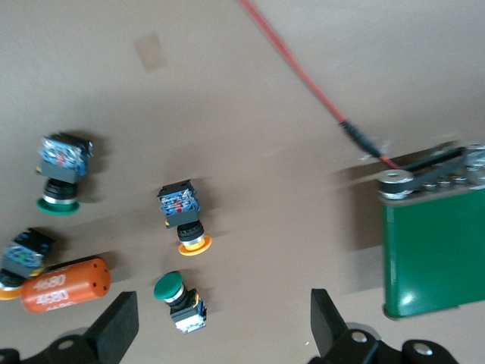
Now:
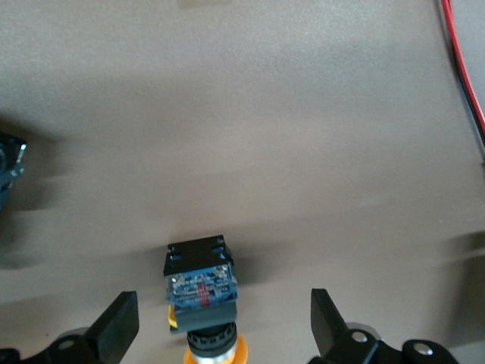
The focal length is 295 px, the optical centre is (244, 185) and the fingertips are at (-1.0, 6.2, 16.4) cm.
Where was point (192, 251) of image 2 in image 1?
[172, 186]
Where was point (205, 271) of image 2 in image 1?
[176, 193]
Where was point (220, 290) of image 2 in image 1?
[185, 203]
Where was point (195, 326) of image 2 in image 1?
[177, 223]
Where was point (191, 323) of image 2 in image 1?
[175, 222]
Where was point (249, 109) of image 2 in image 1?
[192, 111]
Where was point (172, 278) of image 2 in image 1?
[161, 198]
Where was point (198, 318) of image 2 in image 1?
[177, 219]
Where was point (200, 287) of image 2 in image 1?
[175, 202]
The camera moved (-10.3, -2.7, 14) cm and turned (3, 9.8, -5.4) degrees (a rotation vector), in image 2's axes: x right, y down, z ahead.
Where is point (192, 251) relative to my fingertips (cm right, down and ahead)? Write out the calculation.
Match in image 1: (172, 186)
Lens distortion: small
With the camera's turn undone = (172, 186) rotated by (-3, -9.8, 5.4) degrees = (115, 192)
Parallax in x = 115 - 192 = -77 px
Pixels from centre = 115 - 244 = -129 px
Depth = (focal length · move right - pixels from centre · move ahead) / parallax = (295 · (-10.3) - (-129) · 14) / (-77) = (-3038.5 - (-1806)) / (-77) = -1232.5 / (-77) = 16.0 cm
Right of the camera = (x - centre x) · depth / focal length = (192 - 244) · 16.0 / 295 = -2.8 cm
Down from the camera = (y - centre y) · depth / focal length = (251 - 185) · 16.0 / 295 = 3.6 cm
Offset = (right, down, depth) - fingertips = (-2.8, 3.6, 16.0) - (-1.0, 6.2, 16.4) = (-1.8, -2.6, -0.4) cm
Would the fingertips close on that exact spot? no
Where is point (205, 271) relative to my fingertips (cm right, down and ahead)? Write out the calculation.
Match in image 1: (176, 193)
Lens distortion: small
With the camera's turn undone = (176, 193) rotated by (-3, -9.8, 5.4) degrees = (119, 200)
Parallax in x = 119 - 205 = -86 px
Pixels from centre = 119 - 244 = -125 px
Depth = (focal length · move right - pixels from centre · move ahead) / parallax = (295 · (-10.3) - (-125) · 14) / (-86) = (-3038.5 - (-1750)) / (-86) = -1288.5 / (-86) = 15.0 cm
Right of the camera = (x - centre x) · depth / focal length = (205 - 244) · 15.0 / 295 = -2.0 cm
Down from the camera = (y - centre y) · depth / focal length = (271 - 185) · 15.0 / 295 = 4.4 cm
Offset = (right, down, depth) - fingertips = (-2.0, 4.4, 15.0) - (-1.0, 6.2, 16.4) = (-1.0, -1.8, -1.4) cm
Would the fingertips close on that exact spot? no
